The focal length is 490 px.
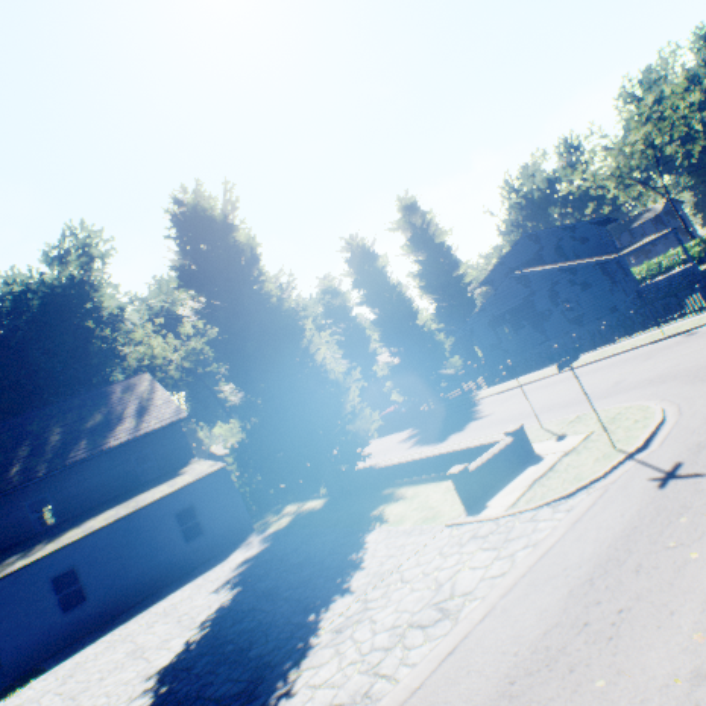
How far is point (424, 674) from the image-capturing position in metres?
6.84

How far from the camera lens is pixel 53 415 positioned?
29.5 meters

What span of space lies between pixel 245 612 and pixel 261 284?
14.2 m

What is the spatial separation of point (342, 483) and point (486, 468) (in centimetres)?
1113

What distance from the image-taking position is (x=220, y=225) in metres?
21.9

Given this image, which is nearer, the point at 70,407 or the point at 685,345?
the point at 685,345

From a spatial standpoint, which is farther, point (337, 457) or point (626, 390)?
point (337, 457)

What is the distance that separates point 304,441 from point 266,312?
5.52 metres

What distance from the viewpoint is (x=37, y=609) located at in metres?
19.6

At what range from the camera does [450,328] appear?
60.5m

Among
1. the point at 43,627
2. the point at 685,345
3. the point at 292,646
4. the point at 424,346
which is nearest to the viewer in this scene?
the point at 292,646

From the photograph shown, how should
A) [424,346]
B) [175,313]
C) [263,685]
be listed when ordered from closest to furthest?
[263,685]
[424,346]
[175,313]

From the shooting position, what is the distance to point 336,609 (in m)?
10.4

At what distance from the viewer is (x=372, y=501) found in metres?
18.2

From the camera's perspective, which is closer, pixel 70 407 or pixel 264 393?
pixel 264 393

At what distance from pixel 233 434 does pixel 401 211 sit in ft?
163

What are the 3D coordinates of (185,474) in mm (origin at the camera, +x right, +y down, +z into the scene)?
(-8509, 6115, 25368)

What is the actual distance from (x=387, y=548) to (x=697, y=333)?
51.1 feet

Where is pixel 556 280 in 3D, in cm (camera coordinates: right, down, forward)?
(1450, -526, 3415)

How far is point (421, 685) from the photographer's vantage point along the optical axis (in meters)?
6.66

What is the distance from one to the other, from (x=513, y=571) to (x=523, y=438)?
609cm

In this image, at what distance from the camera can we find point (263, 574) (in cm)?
1577

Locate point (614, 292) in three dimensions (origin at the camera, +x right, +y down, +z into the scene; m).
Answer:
(19.05, -4.50, 34.95)
